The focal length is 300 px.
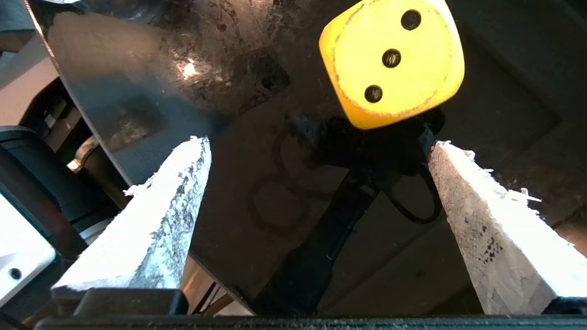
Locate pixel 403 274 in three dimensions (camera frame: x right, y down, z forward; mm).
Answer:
(75, 74, 202)

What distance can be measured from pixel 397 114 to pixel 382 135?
51mm

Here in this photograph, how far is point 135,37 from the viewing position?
21.6 cm

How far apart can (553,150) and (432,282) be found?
0.356ft

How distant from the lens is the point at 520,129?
0.172 m

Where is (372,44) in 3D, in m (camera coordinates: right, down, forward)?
(0.035, -0.055, 0.132)

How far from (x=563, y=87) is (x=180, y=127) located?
243 mm

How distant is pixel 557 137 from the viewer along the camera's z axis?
0.552 ft

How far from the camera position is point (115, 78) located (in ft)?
0.741

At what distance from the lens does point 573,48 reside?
0.159m

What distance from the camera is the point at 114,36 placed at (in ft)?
0.722

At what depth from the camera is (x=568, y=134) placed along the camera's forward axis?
167 millimetres

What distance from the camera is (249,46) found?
0.199 m

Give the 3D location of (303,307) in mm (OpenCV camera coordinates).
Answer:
(7, 106, 223)

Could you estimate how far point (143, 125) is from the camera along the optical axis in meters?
0.227

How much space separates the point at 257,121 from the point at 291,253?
9.9cm

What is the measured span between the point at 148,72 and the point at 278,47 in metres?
0.101

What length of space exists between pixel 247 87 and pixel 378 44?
3.98 inches
